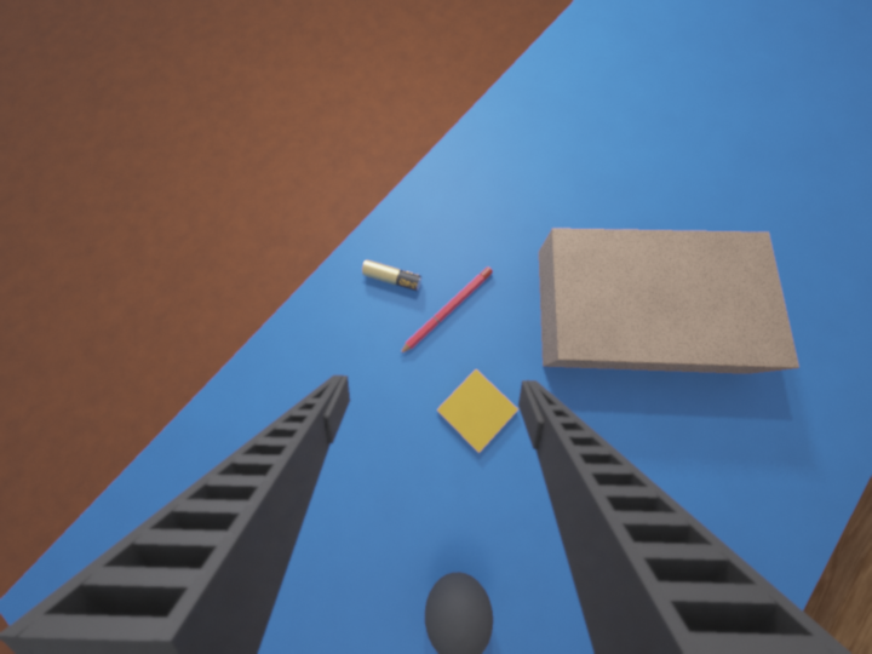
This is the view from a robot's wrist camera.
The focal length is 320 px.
[request] Report the depth value at the battery. Measure in cm.
[reply] 35.4
[request] Report the depth value at the box seen at (663, 302). Measure in cm.
[reply] 30.1
[request] Report the depth value at the pencil. Measure in cm.
[reply] 35.1
